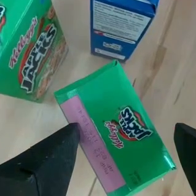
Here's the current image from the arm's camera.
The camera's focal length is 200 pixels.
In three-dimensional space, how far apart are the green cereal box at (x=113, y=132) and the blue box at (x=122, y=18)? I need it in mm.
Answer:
77 mm.
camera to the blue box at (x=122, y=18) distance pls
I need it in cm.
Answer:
13.3 cm.
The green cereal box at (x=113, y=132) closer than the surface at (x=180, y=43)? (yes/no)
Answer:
Yes.
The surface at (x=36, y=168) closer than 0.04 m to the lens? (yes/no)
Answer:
No.
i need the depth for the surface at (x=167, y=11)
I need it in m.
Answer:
0.243 m.
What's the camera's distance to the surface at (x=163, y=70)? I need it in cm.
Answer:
23.6 cm.
